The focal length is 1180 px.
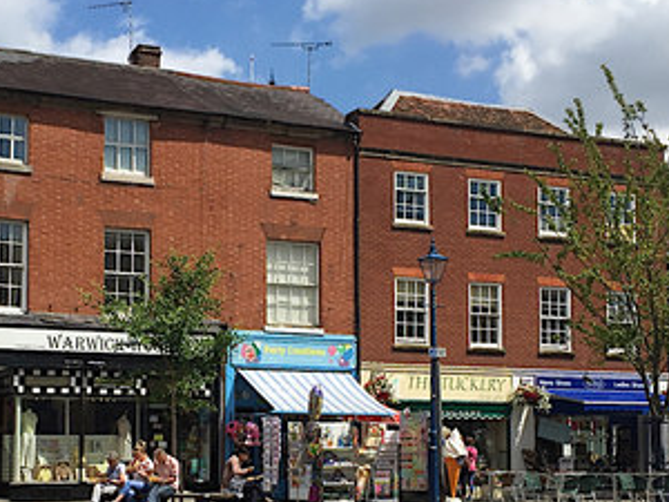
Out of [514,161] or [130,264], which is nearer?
[130,264]

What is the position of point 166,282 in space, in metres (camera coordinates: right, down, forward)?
(-3.04, 0.56, 21.20)

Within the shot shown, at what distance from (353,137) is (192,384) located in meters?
11.5

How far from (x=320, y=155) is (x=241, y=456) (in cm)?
959

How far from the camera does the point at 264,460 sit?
2581cm

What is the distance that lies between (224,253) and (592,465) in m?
12.5

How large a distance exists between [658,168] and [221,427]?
12191 millimetres

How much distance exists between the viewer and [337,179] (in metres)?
30.4

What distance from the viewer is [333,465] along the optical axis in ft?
79.4

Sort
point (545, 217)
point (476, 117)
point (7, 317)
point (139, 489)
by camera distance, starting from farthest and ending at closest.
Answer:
point (476, 117) → point (545, 217) → point (7, 317) → point (139, 489)

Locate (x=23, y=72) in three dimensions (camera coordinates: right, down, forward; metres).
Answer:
(-7.19, -4.14, 27.17)

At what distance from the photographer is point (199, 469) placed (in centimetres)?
2737

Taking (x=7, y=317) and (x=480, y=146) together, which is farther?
(x=480, y=146)

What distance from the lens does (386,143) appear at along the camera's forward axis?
31.2 metres

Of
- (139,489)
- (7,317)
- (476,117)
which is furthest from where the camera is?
(476,117)

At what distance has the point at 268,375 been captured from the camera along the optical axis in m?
27.9

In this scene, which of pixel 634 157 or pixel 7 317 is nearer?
pixel 7 317

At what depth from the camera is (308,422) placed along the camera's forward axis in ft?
82.5

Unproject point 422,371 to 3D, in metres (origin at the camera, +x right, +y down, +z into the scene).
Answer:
(2.28, 3.14, 30.98)

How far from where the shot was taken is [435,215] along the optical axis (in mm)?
31789

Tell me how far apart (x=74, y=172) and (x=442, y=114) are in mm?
12409

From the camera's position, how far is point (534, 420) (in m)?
32.4

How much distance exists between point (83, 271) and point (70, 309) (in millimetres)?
927
